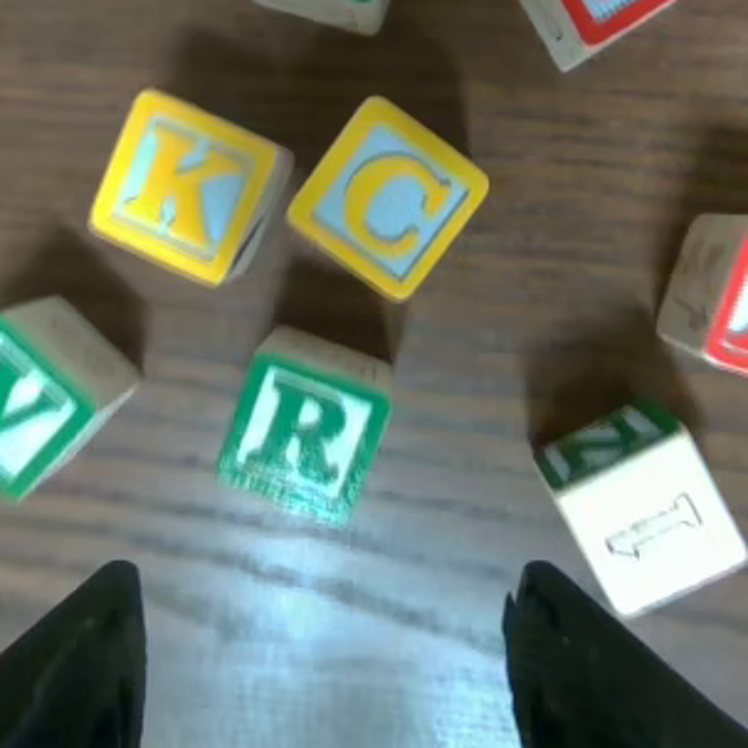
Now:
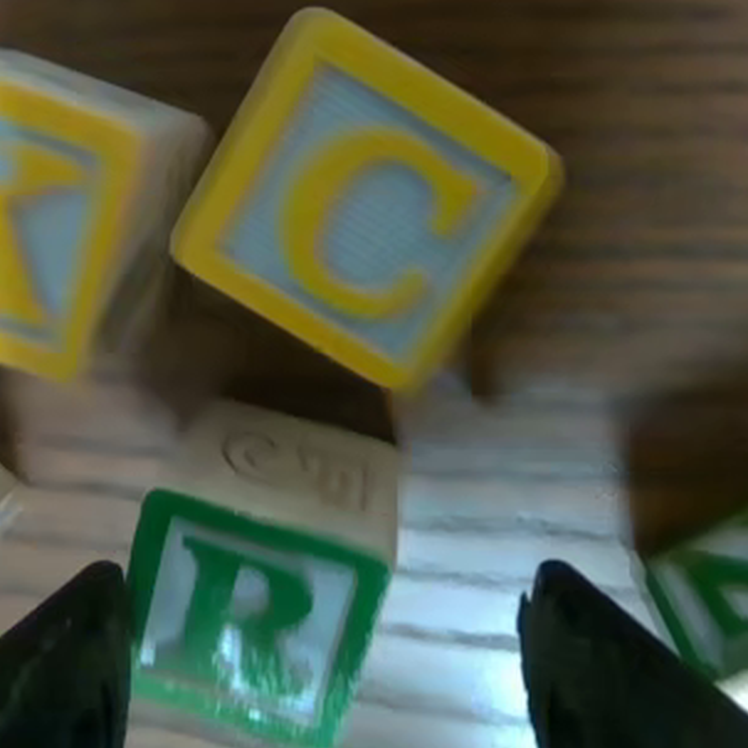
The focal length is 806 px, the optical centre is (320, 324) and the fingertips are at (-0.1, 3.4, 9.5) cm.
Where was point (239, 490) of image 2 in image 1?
[307, 357]
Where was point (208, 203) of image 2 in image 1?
[309, 189]
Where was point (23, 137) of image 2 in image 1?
[212, 147]
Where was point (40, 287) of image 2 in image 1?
[208, 230]
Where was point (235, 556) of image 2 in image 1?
[303, 392]
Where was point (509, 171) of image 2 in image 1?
[467, 185]
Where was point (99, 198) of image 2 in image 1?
[249, 184]
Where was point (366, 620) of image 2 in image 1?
[375, 436]
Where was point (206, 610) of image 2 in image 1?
[281, 427]
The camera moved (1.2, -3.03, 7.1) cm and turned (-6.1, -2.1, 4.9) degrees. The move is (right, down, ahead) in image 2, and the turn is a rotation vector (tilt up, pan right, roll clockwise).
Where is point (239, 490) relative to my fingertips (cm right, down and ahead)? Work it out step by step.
Same point in image 1: (307, 357)
Lens distortion: small
Without the rotation = (307, 357) rotated by (6.1, 2.1, -4.9) degrees = (336, 271)
Parallax in y = 271 - 490 = -219 px
Pixels from centre = 271 - 324 = -53 px
Depth = (focal length * move down - pixels from centre * move ahead) / parallax = (806 * (-3.03) - (-53) * 7.1) / (-219) = (-2442.18 - (-376.3)) / (-219) = -2065.88 / (-219) = 9.4 cm
Right of the camera = (x - centre x) * depth / focal length = (239 - 320) * 9.4 / 806 = -0.9 cm
Down from the camera = (y - centre y) * depth / focal length = (490 - 324) * 9.4 / 806 = 1.9 cm
From the fingertips = (right, down, depth) - fingertips = (-0.9, 1.9, 9.4) - (-0.1, 3.4, 9.5) = (-0.8, -1.5, -0.1) cm
Between the fingers? maybe
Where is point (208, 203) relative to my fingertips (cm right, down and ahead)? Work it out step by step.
Same point in image 1: (309, 189)
Lens distortion: small
Without the rotation = (309, 189) rotated by (6.1, 2.1, -4.9) degrees = (323, 99)
Parallax in x = 323 - 208 = 115 px
Pixels from centre = 323 - 320 = 3 px
Depth = (focal length * move right - pixels from centre * move ahead) / parallax = (806 * 1.2 - 3 * 7.1) / 115 = (967.2 - 21.3) / 115 = 945.9 / 115 = 8.2 cm
Right of the camera = (x - centre x) * depth / focal length = (208 - 320) * 8.2 / 806 = -1.1 cm
Down from the camera = (y - centre y) * depth / focal length = (203 - 324) * 8.2 / 806 = -1.2 cm
From the fingertips = (right, down, depth) - fingertips = (-1.1, -1.2, 8.2) - (-0.1, 3.4, 9.5) = (-1.0, -4.6, -1.3) cm
Between the fingers? no
